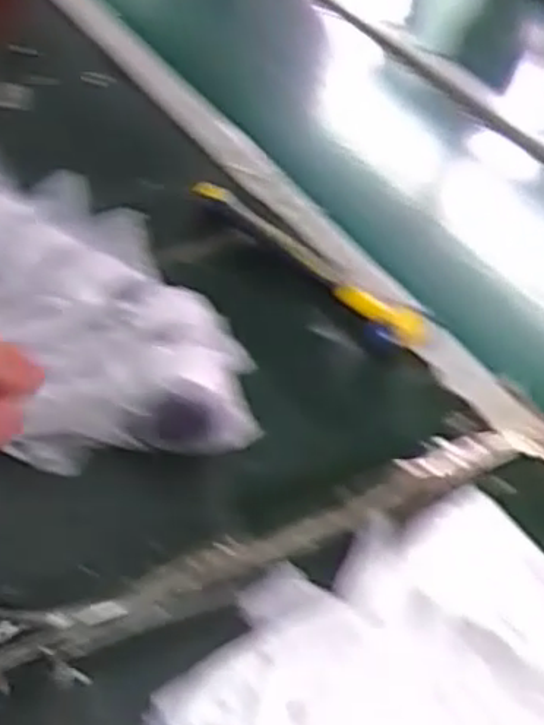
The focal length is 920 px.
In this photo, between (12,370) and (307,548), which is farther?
(307,548)

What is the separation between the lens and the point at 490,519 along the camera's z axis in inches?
20.18

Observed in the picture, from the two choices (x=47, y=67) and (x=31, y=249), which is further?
(x=47, y=67)

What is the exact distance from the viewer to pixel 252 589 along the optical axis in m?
0.517

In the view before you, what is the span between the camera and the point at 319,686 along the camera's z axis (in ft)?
1.410

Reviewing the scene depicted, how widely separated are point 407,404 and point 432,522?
0.184 m

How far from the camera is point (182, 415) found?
587mm

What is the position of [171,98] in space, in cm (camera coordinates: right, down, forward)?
(-10.7, -27.8, 99.9)

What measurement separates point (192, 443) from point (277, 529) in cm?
8.4

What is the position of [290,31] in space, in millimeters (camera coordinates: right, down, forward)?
(26, -496, 1436)

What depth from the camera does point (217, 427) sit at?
23.67 inches

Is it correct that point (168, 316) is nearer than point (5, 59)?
Yes

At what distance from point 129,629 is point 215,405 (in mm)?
159

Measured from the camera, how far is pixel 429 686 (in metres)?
0.437

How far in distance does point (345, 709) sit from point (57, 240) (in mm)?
406

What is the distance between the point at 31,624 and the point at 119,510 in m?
0.105

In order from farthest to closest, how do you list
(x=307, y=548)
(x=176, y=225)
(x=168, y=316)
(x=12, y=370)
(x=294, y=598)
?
(x=176, y=225), (x=168, y=316), (x=307, y=548), (x=294, y=598), (x=12, y=370)

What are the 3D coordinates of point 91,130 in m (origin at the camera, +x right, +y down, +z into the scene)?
(-0.181, -0.230, 0.934)

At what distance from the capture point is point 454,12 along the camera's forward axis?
1977mm

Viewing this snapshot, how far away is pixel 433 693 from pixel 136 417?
0.830 ft

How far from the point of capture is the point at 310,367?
0.682m

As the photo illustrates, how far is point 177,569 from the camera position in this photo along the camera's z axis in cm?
53.8

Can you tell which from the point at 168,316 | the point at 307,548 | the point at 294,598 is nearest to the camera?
the point at 294,598
